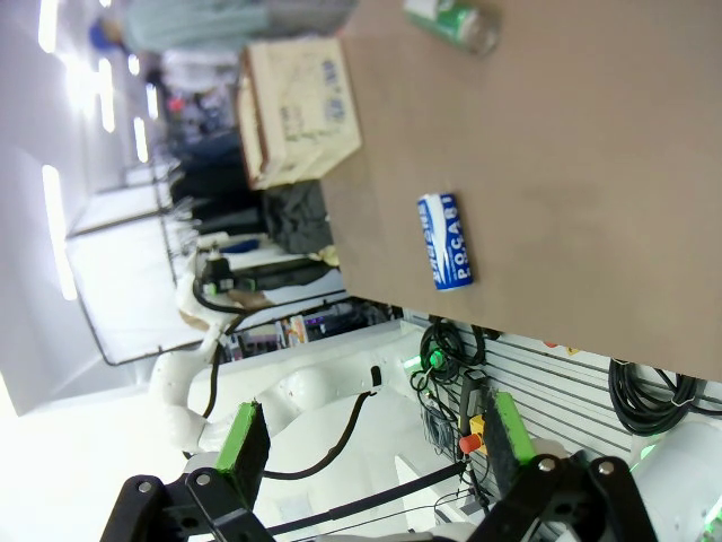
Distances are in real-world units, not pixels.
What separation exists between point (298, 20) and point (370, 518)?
7.505ft

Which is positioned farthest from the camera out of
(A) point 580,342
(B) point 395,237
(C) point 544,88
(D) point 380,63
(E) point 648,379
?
(B) point 395,237

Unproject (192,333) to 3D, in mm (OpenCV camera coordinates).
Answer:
(-942, 334, 2168)

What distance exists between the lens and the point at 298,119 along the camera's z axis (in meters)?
0.77

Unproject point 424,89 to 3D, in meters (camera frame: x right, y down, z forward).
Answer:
(0.095, -0.269, 0.555)

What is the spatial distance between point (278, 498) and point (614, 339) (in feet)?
5.87

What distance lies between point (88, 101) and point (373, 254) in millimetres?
2123

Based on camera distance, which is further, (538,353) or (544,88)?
(538,353)

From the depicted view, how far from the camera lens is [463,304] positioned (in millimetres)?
609

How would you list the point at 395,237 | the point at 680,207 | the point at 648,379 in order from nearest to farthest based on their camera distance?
the point at 680,207
the point at 648,379
the point at 395,237

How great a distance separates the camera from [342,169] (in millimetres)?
981

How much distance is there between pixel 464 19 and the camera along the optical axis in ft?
1.22

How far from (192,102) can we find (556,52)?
7.495 ft

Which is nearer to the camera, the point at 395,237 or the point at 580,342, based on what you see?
the point at 580,342

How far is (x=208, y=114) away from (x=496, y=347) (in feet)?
6.86

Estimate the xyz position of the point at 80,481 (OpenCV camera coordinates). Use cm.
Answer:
(-126.7, 94.1, 138.5)

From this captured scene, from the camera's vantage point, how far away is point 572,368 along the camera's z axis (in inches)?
23.29

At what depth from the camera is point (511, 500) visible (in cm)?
8.5

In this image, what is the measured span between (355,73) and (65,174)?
1.98m

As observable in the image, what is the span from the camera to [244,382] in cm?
171.6

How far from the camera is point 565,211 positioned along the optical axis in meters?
0.38

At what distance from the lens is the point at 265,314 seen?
2.45 m
